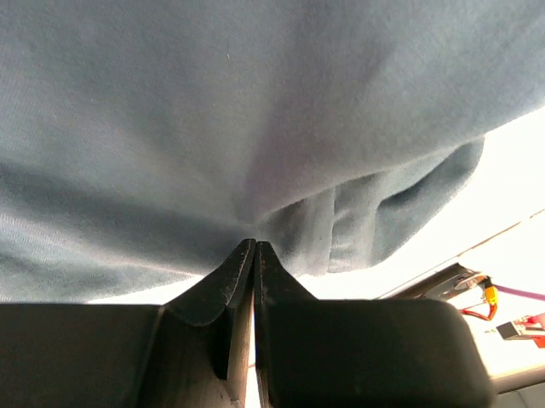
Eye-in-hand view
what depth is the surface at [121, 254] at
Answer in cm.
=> About 13.5 cm
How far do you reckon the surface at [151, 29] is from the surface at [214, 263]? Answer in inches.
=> About 3.9 in
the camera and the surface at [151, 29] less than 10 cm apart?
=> Yep
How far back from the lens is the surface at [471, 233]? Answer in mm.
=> About 241 mm
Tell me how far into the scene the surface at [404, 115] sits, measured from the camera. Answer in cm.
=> About 10.5 cm
